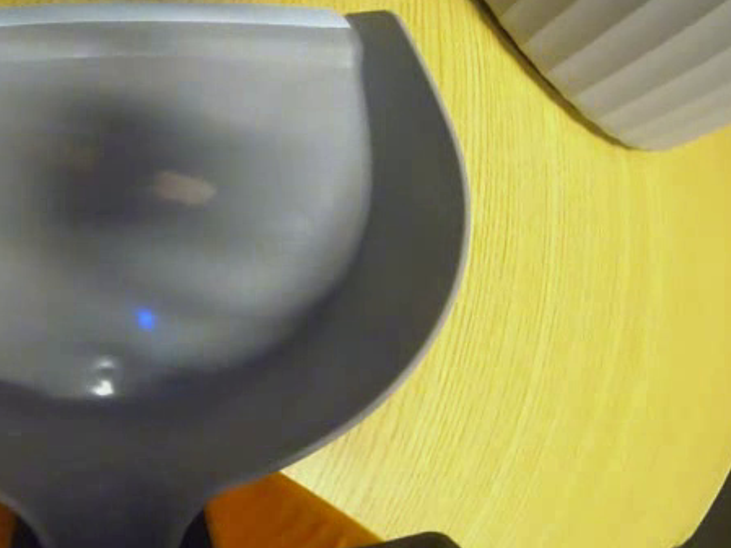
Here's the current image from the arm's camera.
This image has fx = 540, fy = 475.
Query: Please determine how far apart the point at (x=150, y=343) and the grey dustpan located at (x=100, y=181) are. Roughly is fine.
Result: 6 cm
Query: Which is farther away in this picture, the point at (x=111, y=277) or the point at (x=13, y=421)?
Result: the point at (x=111, y=277)
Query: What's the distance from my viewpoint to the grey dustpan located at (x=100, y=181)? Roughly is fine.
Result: 14 cm
